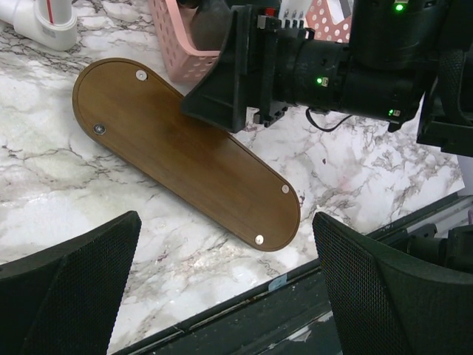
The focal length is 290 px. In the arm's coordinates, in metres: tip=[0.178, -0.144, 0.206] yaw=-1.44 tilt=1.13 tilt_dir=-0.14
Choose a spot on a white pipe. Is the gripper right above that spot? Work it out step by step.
White pipe: at (24, 14)
Where the gripper would land: (144, 226)
Offset right in the picture ≈ -0.126 m
Offset up in the picture ≈ 0.188 m
Picture right, in the arm's axes = (cos(yaw), sin(yaw)) = (cos(-1.44), sin(-1.44)) = (0.130, -0.991)
Picture up, in the arm's axes = (-sin(yaw), cos(yaw)) = (0.991, 0.130)
Move = offset right * picture right + offset up * picture up = -0.126 * (0.130, -0.991) + 0.188 * (0.991, 0.130) = (0.170, 0.149) m
Target = tip + move = (0.178, -0.144) + (0.170, 0.149) = (0.348, 0.005) m
Distance to move = sqrt(0.170^2 + 0.149^2) = 0.226 m
Lined up (within 0.02 m)? 0.226 >= 0.02, so no
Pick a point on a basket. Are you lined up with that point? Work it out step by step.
Basket: at (188, 64)
Where the gripper would land: (144, 226)
Offset right in the picture ≈ 0.023 m
Offset up in the picture ≈ 0.172 m
Picture right, in the arm's axes = (cos(yaw), sin(yaw)) = (cos(-1.44), sin(-1.44)) = (0.130, -0.991)
Picture up, in the arm's axes = (-sin(yaw), cos(yaw)) = (0.991, 0.130)
Move = offset right * picture right + offset up * picture up = 0.023 * (0.130, -0.991) + 0.172 * (0.991, 0.130) = (0.173, 0.000) m
Target = tip + move = (0.178, -0.144) + (0.173, 0.000) = (0.351, -0.144) m
Distance to move = sqrt(0.173^2 + 0.000^2) = 0.173 m
Lined up (within 0.02 m)? 0.173 >= 0.02, so no
